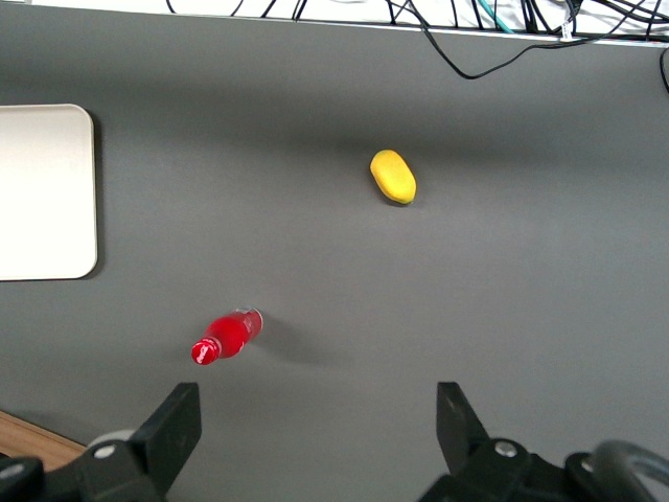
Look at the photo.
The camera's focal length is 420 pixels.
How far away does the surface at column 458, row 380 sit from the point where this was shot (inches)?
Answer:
25.7 inches.
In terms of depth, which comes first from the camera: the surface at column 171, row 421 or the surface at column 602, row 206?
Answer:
The surface at column 171, row 421.
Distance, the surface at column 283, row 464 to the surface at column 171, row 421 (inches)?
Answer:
24.4 inches.
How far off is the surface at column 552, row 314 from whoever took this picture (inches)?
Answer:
25.0 inches.
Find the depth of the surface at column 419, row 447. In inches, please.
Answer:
25.9 inches.
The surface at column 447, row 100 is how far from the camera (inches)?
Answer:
24.6 inches.
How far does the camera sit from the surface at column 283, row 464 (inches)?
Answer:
26.1 inches.
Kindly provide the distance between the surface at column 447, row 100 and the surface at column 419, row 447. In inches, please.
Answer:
21.2 inches.
